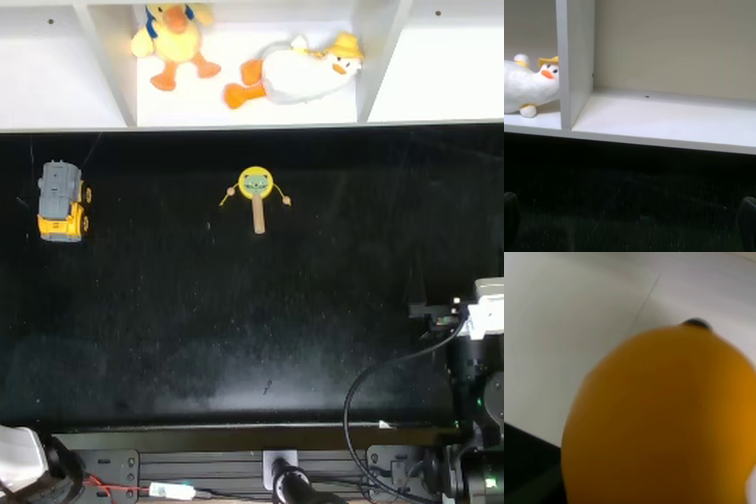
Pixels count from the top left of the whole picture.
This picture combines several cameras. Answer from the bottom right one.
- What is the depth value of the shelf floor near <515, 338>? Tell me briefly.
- The depth at the shelf floor near <515, 338> is 23 centimeters.
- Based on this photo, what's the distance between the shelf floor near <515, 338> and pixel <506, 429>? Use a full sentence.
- The Euclidean distance from the shelf floor near <515, 338> to pixel <506, 429> measures 7 centimeters.
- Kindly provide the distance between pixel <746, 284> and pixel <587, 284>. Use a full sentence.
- The segment joining pixel <746, 284> and pixel <587, 284> has a length of 13 centimeters.
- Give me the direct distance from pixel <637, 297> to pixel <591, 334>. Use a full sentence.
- Taking depth into account, pixel <637, 297> and pixel <591, 334> are 5 centimeters apart.
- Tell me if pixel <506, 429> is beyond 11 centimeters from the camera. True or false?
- true
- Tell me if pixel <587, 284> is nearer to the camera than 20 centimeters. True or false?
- false
